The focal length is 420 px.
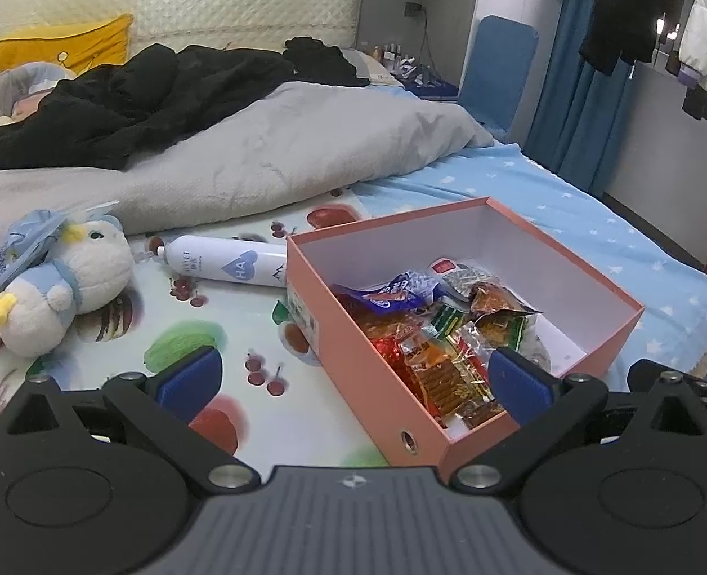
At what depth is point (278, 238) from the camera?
70.0cm

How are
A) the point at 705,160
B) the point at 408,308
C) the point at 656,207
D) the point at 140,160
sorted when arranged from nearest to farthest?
the point at 408,308, the point at 140,160, the point at 705,160, the point at 656,207

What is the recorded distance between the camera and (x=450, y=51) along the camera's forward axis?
1.956 metres

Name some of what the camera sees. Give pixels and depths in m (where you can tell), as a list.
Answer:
- white bottle (228, 264): 0.573 m
- plush bird (63, 288): 0.432 m
- grey duvet (222, 169): 0.702 m
- salmon-pink cardboard box (368, 326)

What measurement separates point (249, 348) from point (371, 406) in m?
0.188

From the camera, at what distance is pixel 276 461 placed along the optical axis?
1.320 ft

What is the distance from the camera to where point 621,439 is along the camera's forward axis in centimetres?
6.3

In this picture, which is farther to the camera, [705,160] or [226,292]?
[705,160]

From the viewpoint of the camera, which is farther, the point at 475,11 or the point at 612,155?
the point at 612,155

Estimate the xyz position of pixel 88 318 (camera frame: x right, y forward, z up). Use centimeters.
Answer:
(-36.9, 50.7, -5.0)

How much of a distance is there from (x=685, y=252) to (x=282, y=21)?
254.1cm

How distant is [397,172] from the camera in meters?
0.878

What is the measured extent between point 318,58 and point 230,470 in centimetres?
164.0

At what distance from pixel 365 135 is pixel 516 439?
0.791m

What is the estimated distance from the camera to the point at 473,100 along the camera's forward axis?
1.920 metres

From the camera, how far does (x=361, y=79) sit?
5.032 ft

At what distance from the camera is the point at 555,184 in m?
0.989

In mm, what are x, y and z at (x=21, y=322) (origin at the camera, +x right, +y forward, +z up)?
(-392, 385, -51)
